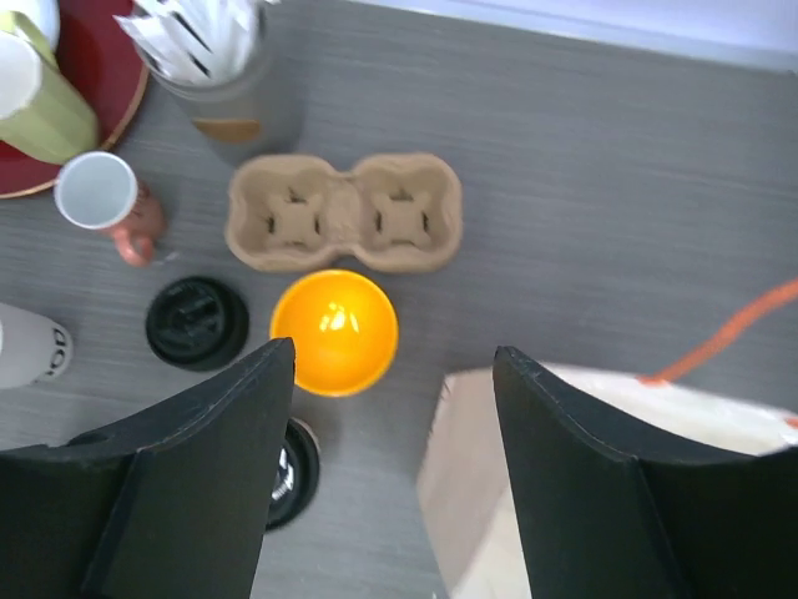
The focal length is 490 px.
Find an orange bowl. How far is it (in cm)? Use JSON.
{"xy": [337, 315], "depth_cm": 46.4}
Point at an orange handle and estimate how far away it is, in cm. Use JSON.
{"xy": [140, 256], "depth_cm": 43.5}
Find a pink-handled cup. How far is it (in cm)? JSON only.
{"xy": [101, 196], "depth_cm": 46.1}
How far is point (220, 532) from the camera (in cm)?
9.1
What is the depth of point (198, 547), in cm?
8.2
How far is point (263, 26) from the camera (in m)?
0.36
